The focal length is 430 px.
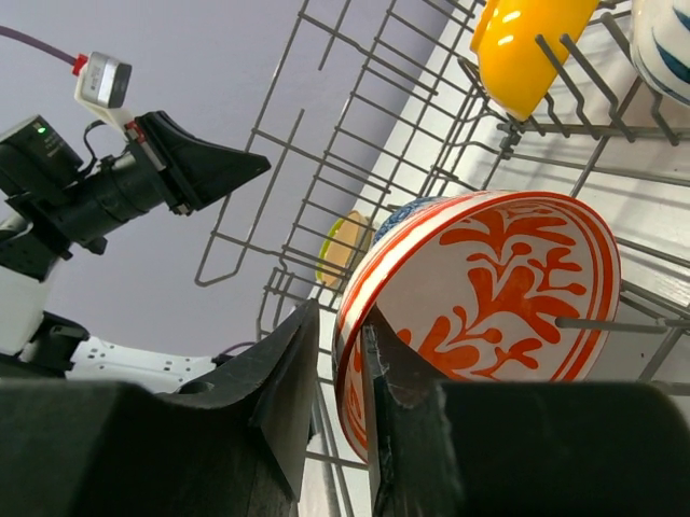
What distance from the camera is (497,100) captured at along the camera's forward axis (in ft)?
0.945

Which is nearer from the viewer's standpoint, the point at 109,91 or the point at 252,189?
the point at 109,91

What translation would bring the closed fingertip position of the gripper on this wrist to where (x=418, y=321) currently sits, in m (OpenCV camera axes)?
(0.033, 0.010, 0.034)

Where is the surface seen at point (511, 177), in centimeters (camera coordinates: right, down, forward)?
(14.7, -7.4, 39.5)

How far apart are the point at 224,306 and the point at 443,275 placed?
2.714 feet

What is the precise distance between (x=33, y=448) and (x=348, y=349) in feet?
0.347

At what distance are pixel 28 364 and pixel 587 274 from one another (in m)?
0.671

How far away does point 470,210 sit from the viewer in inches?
5.56

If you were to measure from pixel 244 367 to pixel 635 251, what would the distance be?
0.817 ft

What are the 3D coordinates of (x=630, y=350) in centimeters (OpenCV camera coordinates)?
(15.5, 5.3, 23.6)

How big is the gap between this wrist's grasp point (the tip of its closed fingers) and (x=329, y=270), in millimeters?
443

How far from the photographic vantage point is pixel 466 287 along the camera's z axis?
0.186 meters

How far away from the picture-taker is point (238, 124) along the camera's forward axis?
2.677ft

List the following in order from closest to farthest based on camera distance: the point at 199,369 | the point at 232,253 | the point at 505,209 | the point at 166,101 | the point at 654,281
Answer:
the point at 505,209, the point at 654,281, the point at 199,369, the point at 166,101, the point at 232,253

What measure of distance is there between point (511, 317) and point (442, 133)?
46.1cm

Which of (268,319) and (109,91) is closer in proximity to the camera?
(109,91)

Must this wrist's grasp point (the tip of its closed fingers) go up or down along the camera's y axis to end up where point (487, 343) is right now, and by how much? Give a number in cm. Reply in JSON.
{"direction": "down", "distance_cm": 2.2}

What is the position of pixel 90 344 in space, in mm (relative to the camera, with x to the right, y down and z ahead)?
(-381, 127, 606)

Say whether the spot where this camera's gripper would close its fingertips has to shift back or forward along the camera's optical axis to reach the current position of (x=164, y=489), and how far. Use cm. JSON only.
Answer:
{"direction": "back", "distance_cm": 10.2}

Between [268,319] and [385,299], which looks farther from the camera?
[268,319]

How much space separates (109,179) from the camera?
0.398 metres

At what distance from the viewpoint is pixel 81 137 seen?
73.8cm

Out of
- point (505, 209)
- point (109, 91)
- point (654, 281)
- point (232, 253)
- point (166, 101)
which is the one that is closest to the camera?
point (505, 209)

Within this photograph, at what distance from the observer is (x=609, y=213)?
27.2 cm

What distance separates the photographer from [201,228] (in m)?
0.867

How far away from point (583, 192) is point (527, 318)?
15.1 cm

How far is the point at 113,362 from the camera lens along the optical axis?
0.596 meters
